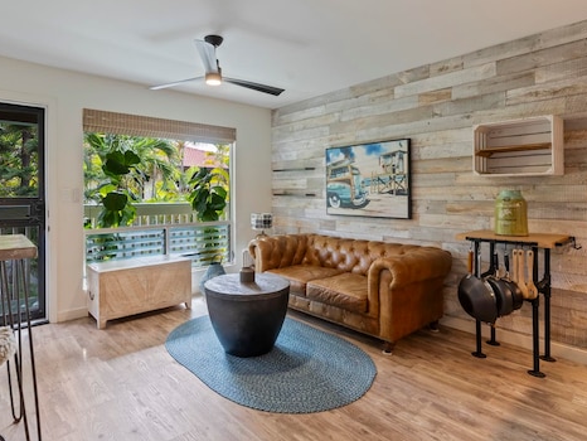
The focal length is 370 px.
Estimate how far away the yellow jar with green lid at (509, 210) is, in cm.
275.2
